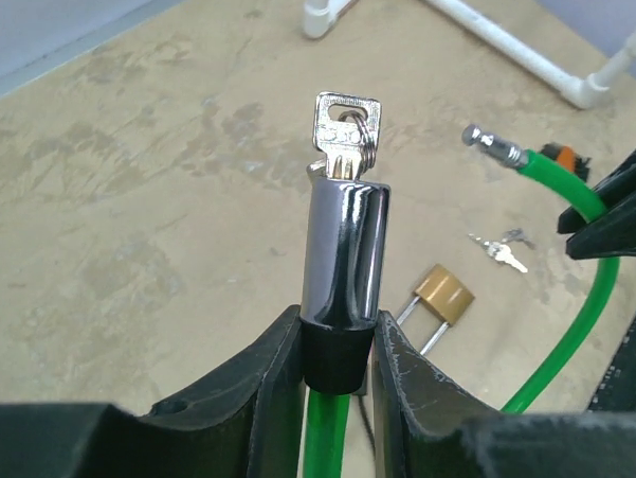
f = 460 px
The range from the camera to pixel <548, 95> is 647 millimetres.
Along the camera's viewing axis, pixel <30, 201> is 486 millimetres out.
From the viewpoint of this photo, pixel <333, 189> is 115 millimetres away.
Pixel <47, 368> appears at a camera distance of 427 millimetres.
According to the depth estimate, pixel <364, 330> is 121 millimetres from the camera.
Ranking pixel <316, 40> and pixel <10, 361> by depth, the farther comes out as pixel <316, 40>.
